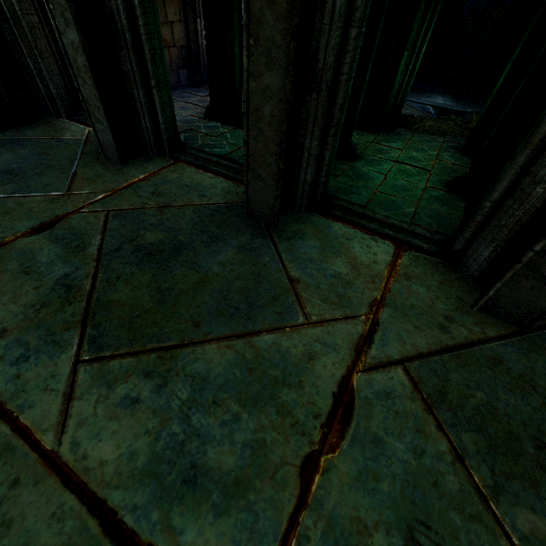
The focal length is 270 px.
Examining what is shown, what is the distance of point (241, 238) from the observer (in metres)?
3.78

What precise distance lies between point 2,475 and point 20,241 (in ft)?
8.89

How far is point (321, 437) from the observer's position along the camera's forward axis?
216 cm

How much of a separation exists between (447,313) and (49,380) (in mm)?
3992

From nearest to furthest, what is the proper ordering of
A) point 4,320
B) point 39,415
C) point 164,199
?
point 39,415, point 4,320, point 164,199

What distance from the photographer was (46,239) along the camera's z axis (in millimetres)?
3494

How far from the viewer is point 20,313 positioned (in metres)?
2.73

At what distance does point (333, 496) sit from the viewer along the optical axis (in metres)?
1.91

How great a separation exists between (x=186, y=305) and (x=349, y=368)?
5.83ft

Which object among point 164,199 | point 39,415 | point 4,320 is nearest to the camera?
point 39,415

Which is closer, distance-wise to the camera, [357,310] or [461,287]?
[357,310]

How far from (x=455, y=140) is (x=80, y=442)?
991cm

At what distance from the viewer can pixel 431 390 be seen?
2482 mm

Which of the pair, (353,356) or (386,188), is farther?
(386,188)

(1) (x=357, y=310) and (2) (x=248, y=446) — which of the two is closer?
(2) (x=248, y=446)

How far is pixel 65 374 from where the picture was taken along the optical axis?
2.35 m

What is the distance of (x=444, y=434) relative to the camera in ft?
7.32

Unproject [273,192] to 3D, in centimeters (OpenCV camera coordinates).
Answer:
(1, -108, 364)

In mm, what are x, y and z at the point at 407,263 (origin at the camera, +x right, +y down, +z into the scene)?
(1807, -132, 3672)

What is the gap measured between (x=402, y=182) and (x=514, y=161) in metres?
2.98

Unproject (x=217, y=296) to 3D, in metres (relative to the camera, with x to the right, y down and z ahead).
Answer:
(-0.62, 0.26, 3.05)

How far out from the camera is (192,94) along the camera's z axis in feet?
29.4

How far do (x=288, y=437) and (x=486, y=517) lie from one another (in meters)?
1.44
